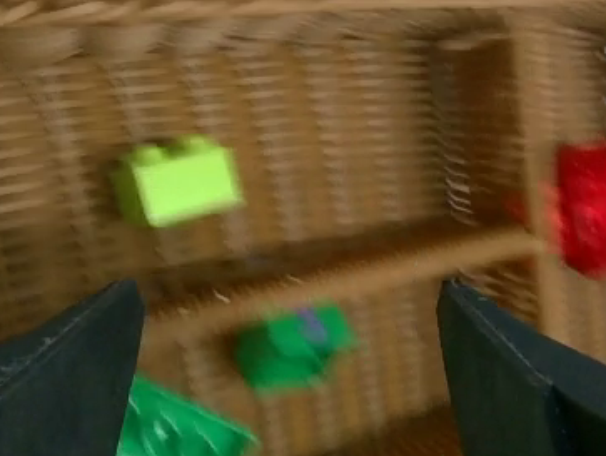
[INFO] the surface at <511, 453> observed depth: 3.9in
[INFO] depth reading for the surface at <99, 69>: 8.9in
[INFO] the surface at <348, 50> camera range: 10.7in
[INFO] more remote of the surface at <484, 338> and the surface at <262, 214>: The surface at <262, 214>
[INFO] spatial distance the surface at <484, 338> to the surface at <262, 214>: 6.2in
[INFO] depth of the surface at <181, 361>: 9.7in
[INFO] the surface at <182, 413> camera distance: 9.3in
